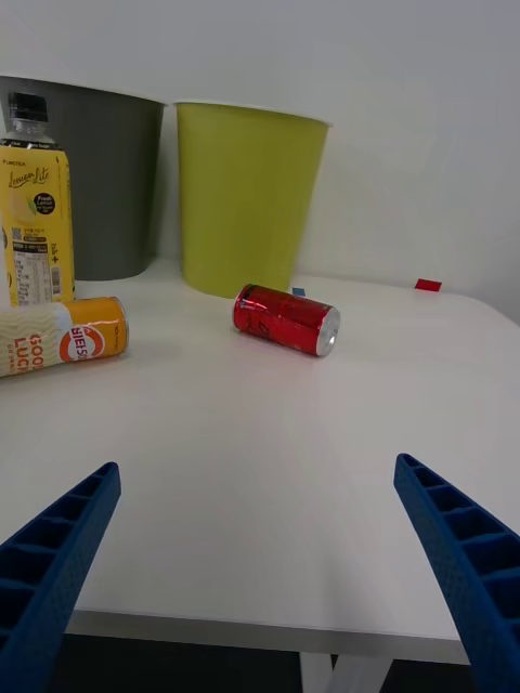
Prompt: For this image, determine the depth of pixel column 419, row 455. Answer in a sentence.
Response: It's about 31.0 centimeters away.

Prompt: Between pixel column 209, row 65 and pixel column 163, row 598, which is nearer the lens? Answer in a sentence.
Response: I'd say pixel column 163, row 598.

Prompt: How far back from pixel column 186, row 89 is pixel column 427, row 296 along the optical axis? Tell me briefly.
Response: Around 12.0 centimeters deeper.

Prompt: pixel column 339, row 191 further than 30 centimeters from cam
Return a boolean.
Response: true

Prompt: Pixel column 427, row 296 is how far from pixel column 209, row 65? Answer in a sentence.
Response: I'd say 48.7 centimeters.

